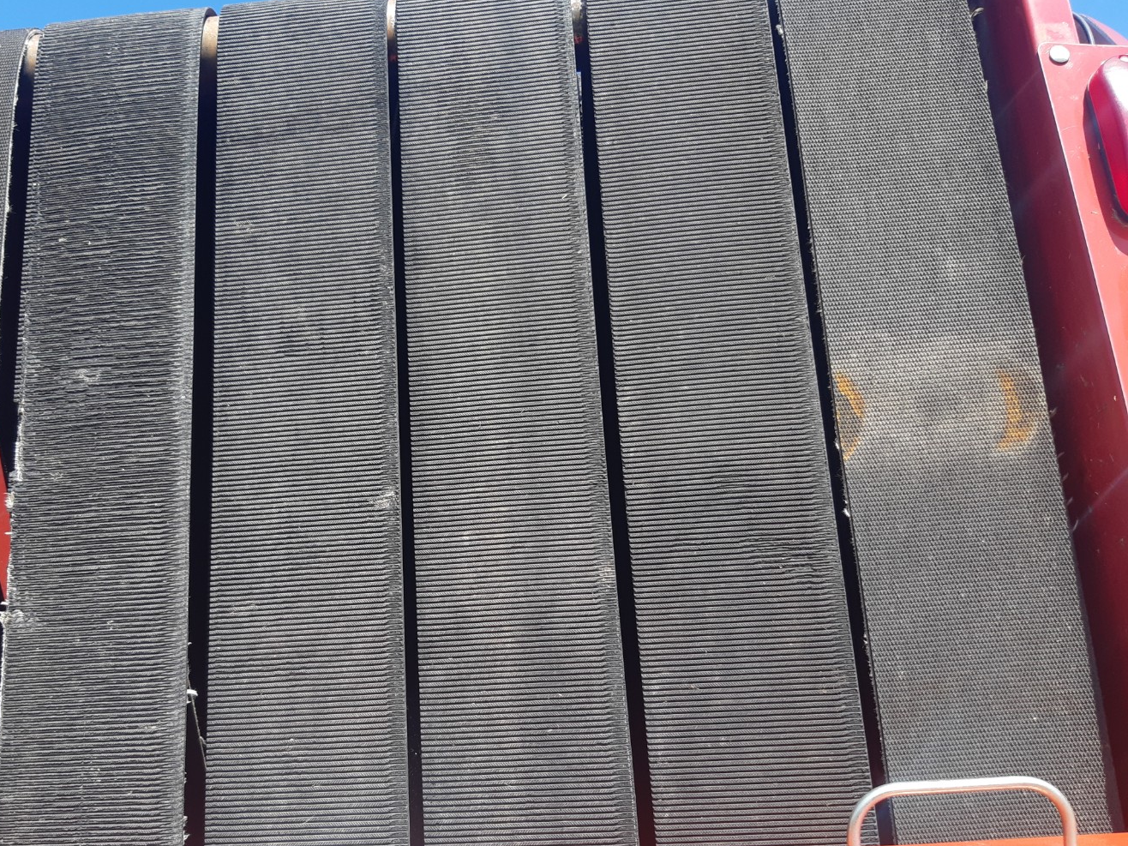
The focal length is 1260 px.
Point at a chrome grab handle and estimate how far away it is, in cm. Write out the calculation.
Location: (961, 787)
Opposite edges: (854, 814), (1068, 803)
Apparent span = sqrt((1068 - 854)^2 + (814 - 803)^2) = 214 px
Physical span: about 15.0 cm
Depth = focal length * physical span / apparent span = 1260 * 15.0 / 214 = 88.3 cm
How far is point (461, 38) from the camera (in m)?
1.218
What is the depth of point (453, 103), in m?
1.195
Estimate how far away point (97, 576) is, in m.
1.100
